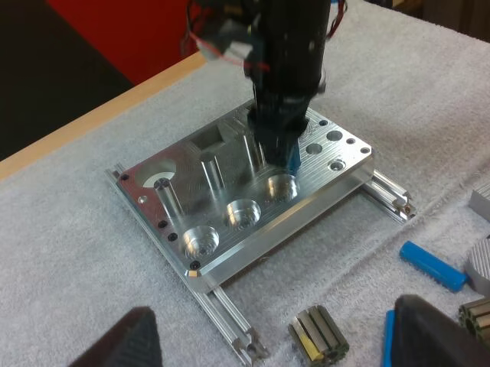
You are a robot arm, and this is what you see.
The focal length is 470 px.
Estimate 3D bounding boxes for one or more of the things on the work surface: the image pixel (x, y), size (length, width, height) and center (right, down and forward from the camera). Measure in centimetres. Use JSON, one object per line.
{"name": "grooved metal cylinder", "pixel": [163, 188], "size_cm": [1.8, 1.6, 9.3], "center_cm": [-7.2, 3.4, 48.5]}
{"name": "grooved metal cylinder", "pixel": [210, 164], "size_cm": [1.7, 1.5, 9.4], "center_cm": [-2.8, 0.7, 49.9]}

